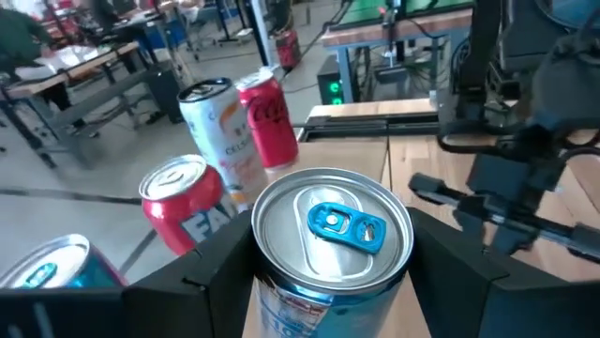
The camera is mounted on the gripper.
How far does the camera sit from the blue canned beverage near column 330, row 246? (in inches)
About 3.5 inches.
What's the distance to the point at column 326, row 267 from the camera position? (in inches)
About 3.4 inches.
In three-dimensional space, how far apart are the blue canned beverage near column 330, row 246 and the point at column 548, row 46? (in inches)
About 14.6 inches.
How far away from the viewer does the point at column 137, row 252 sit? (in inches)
About 74.6 inches.
